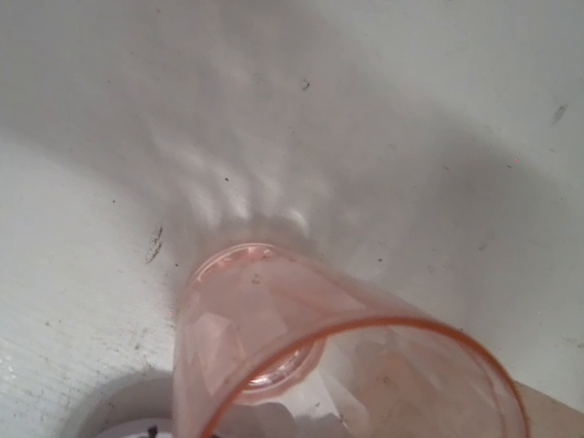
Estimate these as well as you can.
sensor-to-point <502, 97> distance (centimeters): 17.8
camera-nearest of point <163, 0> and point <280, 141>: point <163, 0>
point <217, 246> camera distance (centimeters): 15.2
